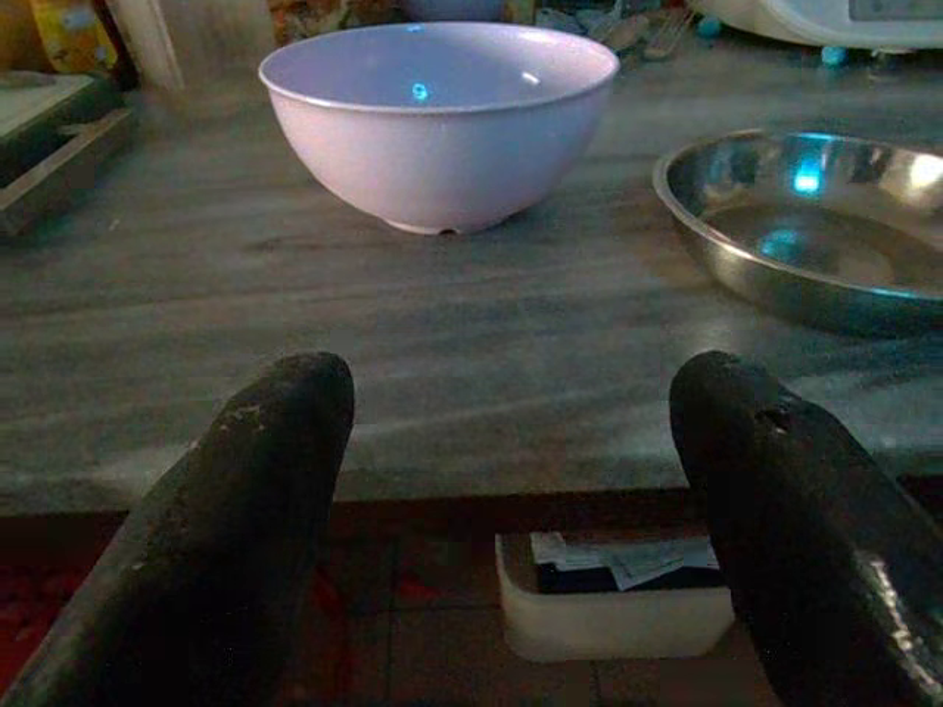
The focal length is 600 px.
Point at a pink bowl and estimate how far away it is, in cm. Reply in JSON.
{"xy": [438, 118], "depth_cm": 20.3}
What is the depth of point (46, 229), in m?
0.256
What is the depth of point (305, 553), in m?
0.074
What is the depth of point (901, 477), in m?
0.172
